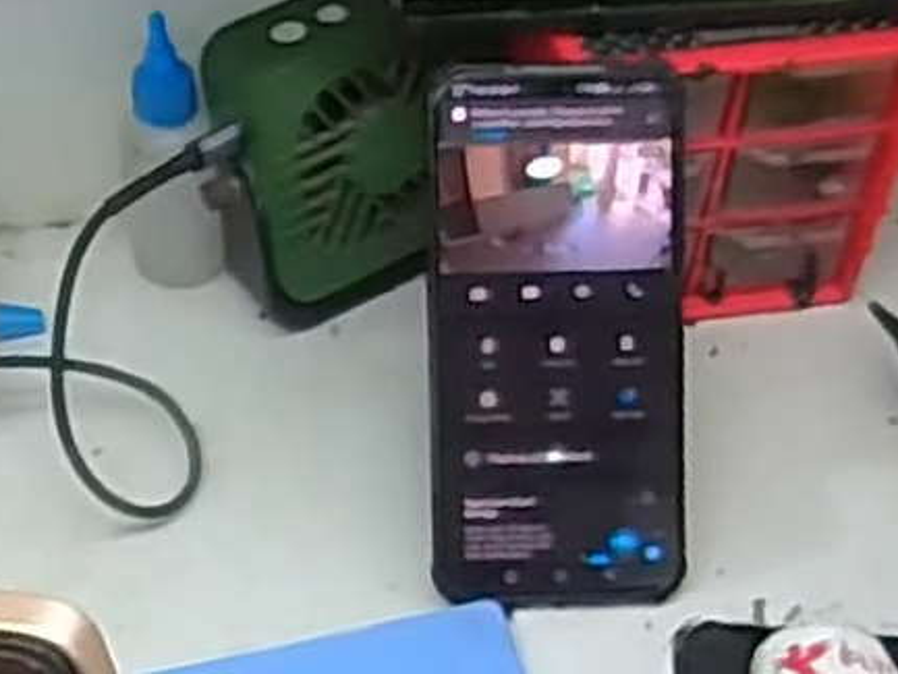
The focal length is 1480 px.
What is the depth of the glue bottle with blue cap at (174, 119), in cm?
52.6
